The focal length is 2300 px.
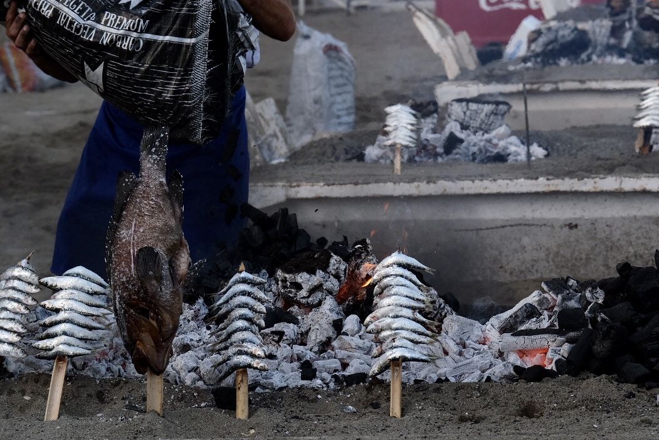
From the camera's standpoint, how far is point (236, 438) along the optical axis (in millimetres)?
5966

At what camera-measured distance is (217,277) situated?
27.4ft

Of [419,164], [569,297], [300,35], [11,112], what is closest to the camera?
[569,297]

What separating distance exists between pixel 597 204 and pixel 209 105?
3463 millimetres

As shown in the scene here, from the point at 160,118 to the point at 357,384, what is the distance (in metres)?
1.03

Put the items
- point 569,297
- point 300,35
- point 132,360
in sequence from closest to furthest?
point 132,360, point 569,297, point 300,35

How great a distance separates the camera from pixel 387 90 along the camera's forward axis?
22.4m

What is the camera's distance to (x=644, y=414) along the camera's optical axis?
20.7 ft

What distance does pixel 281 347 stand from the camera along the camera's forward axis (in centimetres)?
757

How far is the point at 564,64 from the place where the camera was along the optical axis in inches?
718

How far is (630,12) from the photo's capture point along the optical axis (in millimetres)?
19858

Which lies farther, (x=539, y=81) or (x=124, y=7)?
(x=539, y=81)

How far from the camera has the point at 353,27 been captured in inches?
1287

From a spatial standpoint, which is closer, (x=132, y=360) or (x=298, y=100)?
(x=132, y=360)

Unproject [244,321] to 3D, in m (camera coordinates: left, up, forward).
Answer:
(0.25, -0.30, 6.85)

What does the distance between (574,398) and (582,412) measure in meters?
0.22

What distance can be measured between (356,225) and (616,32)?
9180 millimetres

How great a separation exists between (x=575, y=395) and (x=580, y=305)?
4.56 ft

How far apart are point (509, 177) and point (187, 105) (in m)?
3.59

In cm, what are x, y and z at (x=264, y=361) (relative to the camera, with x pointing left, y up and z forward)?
(19, -42, 683)

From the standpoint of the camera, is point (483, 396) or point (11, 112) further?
point (11, 112)

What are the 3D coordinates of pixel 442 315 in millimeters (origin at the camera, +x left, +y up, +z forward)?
(-407, -342, 8235)

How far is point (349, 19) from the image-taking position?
34.3 metres
